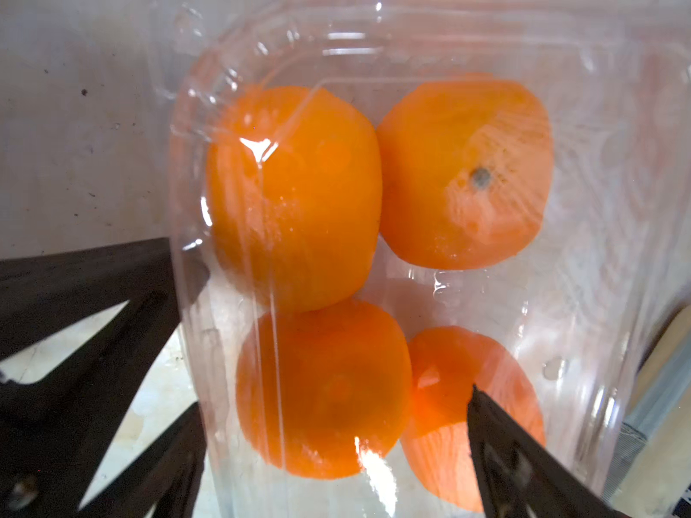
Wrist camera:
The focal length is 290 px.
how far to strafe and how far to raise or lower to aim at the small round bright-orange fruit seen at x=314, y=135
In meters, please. Left 0.005 meters, up 0.079 meters
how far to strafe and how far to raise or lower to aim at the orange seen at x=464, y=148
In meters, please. Right 0.040 meters, up 0.075 meters
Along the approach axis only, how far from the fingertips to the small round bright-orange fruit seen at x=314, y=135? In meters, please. Approx. 0.027 meters
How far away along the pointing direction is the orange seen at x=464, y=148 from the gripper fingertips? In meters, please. Approx. 0.031 meters
